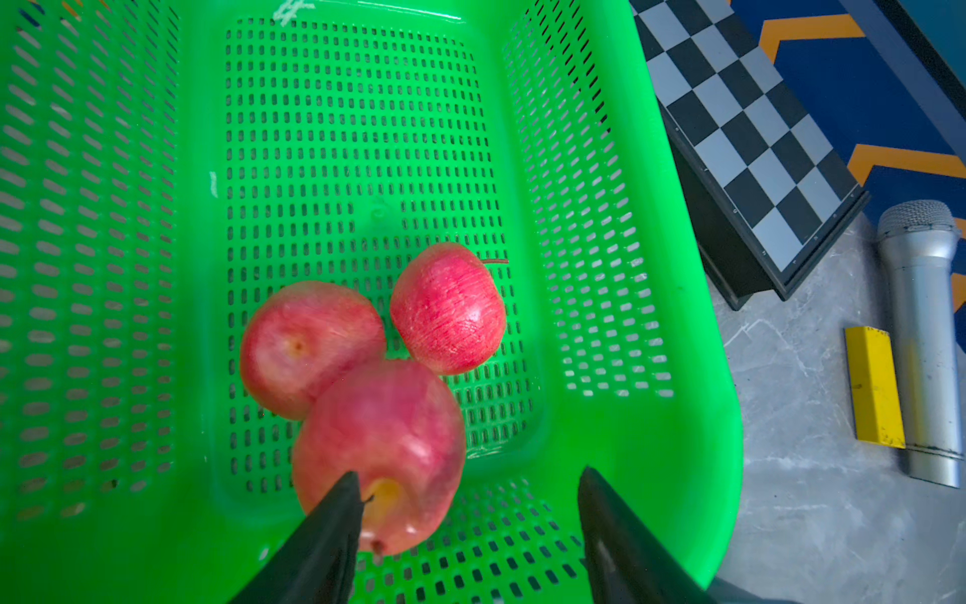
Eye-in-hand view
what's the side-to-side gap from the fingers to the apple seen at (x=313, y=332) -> left 2.5in
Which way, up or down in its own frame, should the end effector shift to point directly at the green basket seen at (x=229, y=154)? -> up
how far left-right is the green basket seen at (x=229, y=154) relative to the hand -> left 5.6in
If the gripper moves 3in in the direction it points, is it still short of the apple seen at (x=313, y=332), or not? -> no
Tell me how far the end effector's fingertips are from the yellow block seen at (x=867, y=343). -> 15.4in
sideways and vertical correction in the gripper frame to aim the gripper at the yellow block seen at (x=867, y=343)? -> right 13.4in / down 3.0in
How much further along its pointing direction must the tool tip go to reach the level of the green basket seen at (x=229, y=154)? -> 6.0in
